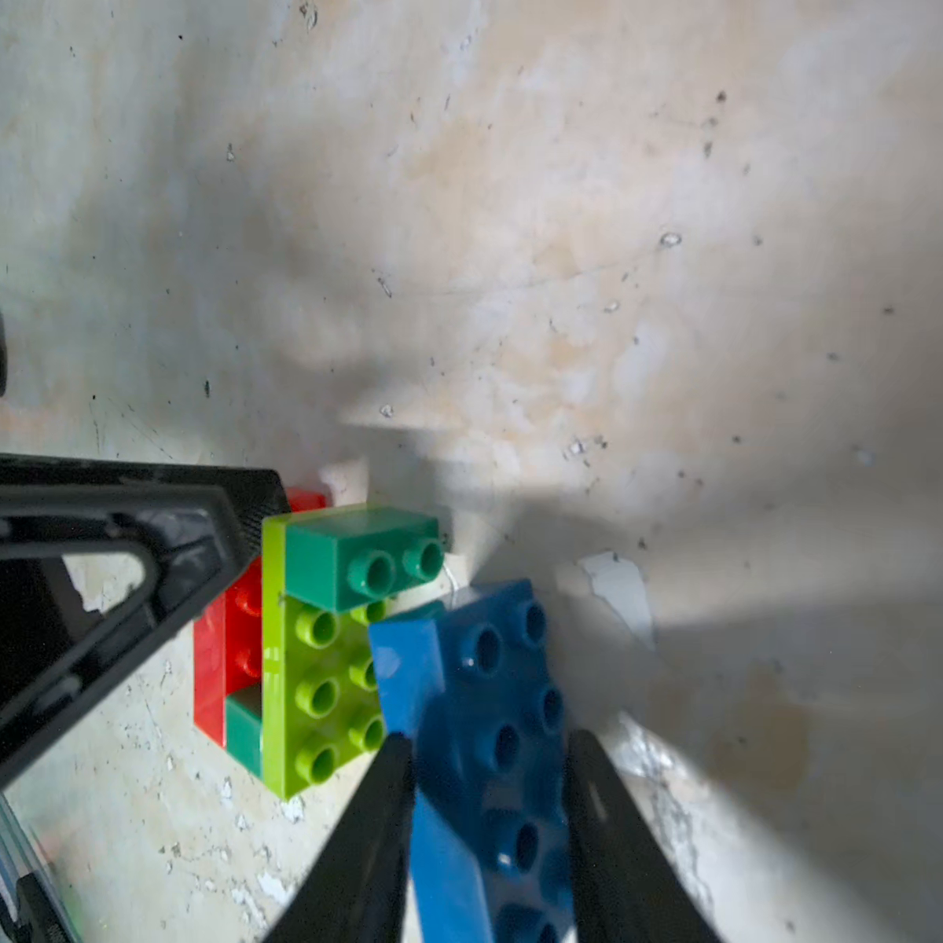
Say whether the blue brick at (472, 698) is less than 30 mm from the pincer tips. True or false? true
